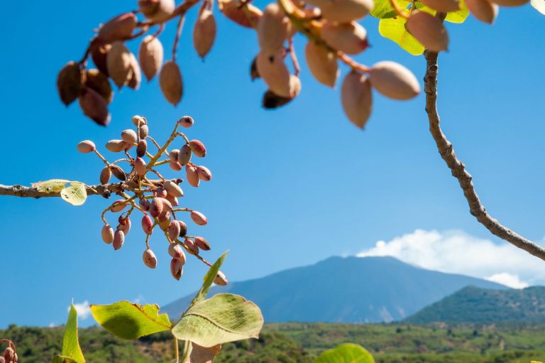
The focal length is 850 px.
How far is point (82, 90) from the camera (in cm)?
61.1
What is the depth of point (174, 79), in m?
0.623
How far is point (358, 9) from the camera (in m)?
0.553
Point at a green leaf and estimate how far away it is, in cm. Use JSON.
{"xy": [220, 321], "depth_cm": 71.3}
